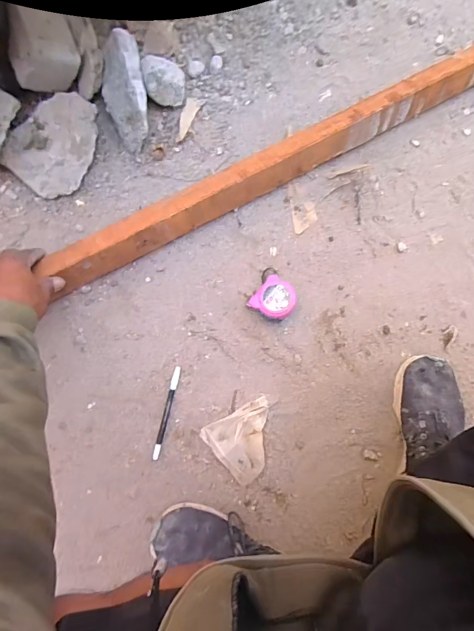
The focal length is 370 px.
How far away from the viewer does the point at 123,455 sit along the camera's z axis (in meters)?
0.57

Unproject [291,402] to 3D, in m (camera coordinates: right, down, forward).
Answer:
(0.090, 0.144, 0.610)

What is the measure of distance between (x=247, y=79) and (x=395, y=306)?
1.598 ft

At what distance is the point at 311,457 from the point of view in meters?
0.61

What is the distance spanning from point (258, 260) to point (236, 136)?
0.735ft

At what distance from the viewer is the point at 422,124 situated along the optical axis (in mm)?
695

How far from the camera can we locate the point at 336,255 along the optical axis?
649 mm

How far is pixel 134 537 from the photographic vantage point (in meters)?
0.57

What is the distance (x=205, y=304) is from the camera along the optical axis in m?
0.62

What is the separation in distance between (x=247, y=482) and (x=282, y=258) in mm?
376

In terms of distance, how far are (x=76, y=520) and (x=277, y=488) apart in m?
0.31

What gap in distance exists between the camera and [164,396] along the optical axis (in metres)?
0.59

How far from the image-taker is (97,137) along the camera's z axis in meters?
0.61

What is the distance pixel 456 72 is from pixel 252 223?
1.436ft

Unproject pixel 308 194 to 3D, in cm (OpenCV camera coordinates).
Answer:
(12.6, -21.5, 65.5)

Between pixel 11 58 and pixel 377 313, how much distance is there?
715 mm

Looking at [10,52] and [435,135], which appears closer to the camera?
[10,52]

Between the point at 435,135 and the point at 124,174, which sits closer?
the point at 124,174

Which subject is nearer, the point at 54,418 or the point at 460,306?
the point at 54,418

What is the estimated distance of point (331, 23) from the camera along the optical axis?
69.3 cm

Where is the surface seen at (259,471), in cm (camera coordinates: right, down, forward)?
(3.5, 25.0, 59.2)
